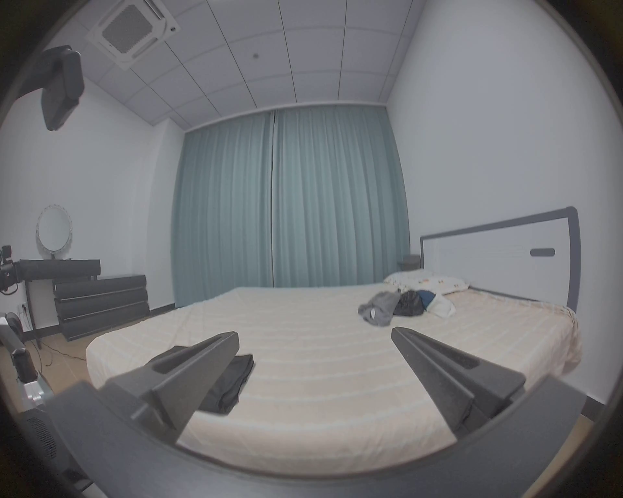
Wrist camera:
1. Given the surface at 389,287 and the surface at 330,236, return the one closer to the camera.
the surface at 389,287
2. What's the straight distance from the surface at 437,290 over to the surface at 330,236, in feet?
4.1 ft
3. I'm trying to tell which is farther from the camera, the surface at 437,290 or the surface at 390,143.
the surface at 390,143
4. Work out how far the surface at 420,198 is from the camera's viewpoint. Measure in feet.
5.2 ft
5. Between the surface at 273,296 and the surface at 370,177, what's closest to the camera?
the surface at 273,296
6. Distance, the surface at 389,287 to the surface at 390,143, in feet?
6.3 ft
